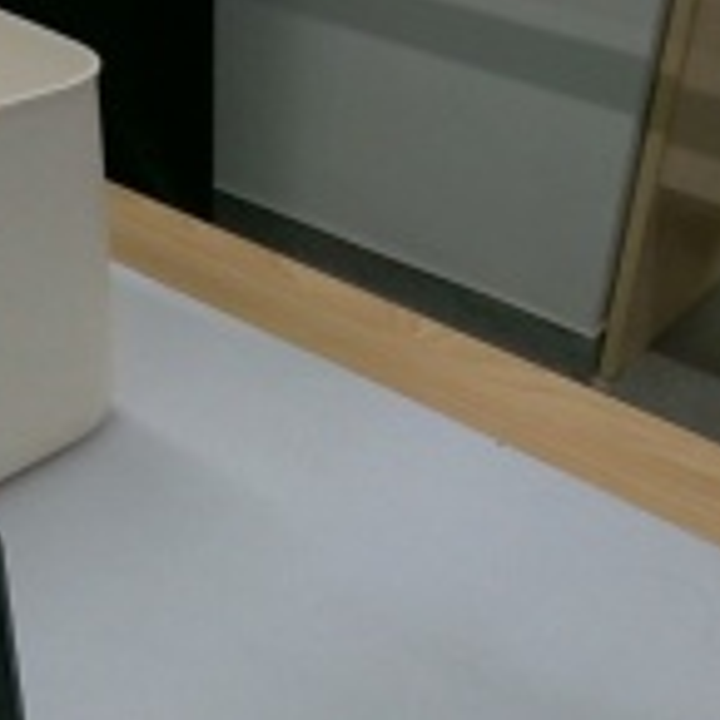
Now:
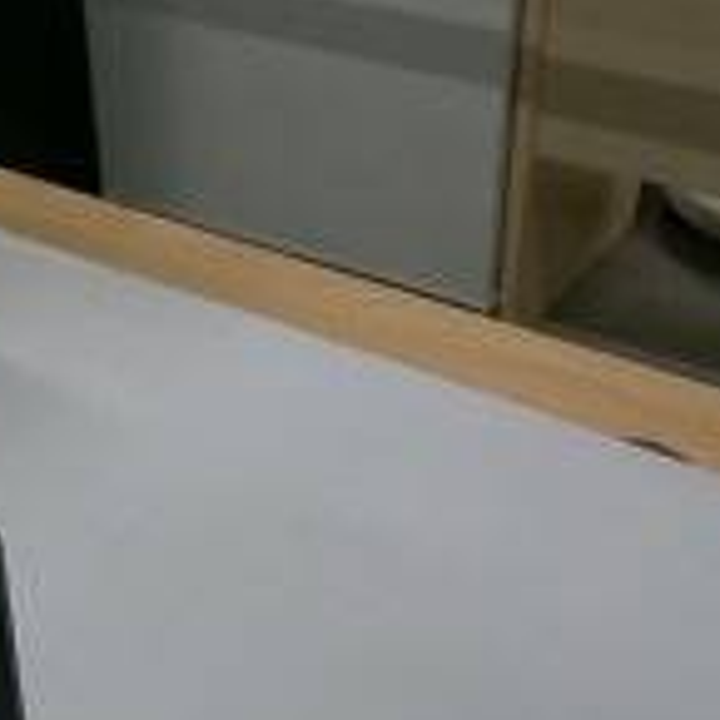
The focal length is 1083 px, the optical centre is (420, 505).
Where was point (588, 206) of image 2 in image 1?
[704, 234]
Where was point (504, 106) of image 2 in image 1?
[634, 133]
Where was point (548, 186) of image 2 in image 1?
[668, 214]
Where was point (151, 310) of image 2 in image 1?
[304, 386]
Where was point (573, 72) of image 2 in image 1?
[710, 104]
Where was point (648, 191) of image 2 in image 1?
out of view
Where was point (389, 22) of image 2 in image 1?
[524, 38]
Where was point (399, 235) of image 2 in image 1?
[511, 254]
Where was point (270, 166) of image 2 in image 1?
[385, 172]
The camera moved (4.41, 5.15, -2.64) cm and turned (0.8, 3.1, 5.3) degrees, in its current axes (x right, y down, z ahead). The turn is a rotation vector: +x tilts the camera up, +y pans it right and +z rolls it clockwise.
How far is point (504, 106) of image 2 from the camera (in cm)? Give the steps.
Same point in image 1: (634, 133)
Lens distortion: small
Without the rotation = (634, 133) rotated by (-0.8, -3.1, -5.3) degrees = (539, 138)
Parallax in x = 539 - 504 = 35 px
Pixels from centre = 539 - 420 = 119 px
Depth = (focal length * move right - pixels from centre * move ahead) / parallax = (1083 * 4.41 - 119 * (-2.64)) / 35 = (4776.03 - (-314.16)) / 35 = 5090.19 / 35 = 145.4 cm
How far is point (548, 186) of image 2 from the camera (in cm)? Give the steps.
Same point in image 1: (668, 214)
Lens distortion: small
Without the rotation = (668, 214) rotated by (-0.8, -3.1, -5.3) degrees = (580, 214)
Parallax in x = 580 - 548 = 32 px
Pixels from centre = 580 - 420 = 160 px
Depth = (focal length * move right - pixels from centre * move ahead) / parallax = (1083 * 4.41 - 160 * (-2.64)) / 32 = (4776.03 - (-422.4)) / 32 = 5198.43 / 32 = 162.5 cm
